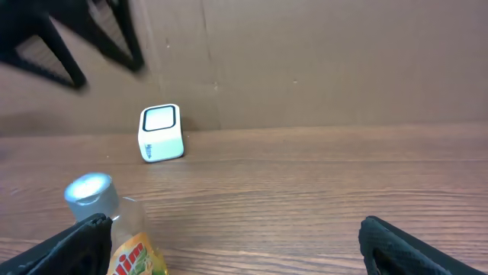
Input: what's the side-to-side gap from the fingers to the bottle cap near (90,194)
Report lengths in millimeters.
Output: About 112 millimeters left.
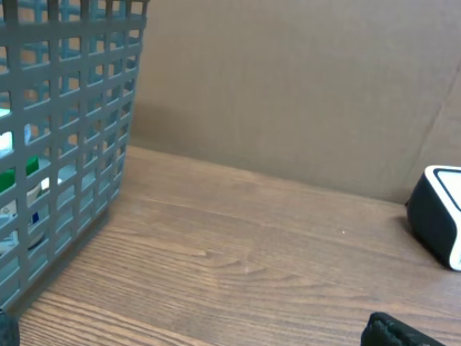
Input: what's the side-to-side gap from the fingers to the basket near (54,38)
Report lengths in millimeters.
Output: About 77 millimeters left.
